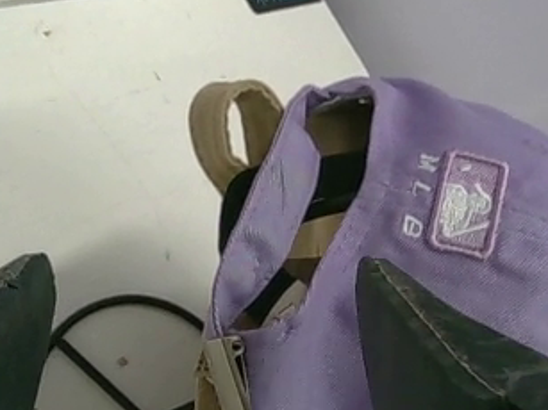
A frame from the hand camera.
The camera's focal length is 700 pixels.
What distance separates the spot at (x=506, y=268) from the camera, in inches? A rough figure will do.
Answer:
7 in, roughly.
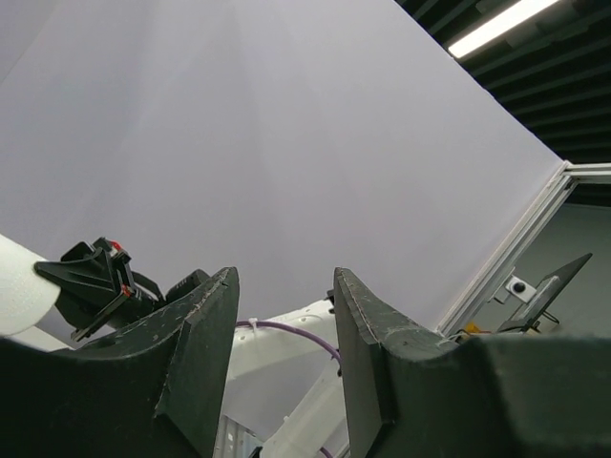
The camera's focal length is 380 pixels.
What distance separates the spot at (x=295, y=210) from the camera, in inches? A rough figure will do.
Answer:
31 in, roughly.
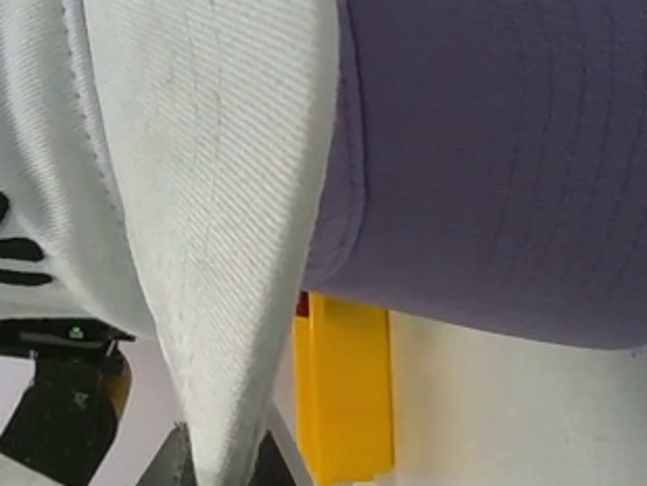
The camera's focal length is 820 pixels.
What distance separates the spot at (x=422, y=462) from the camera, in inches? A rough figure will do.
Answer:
21 in, roughly.
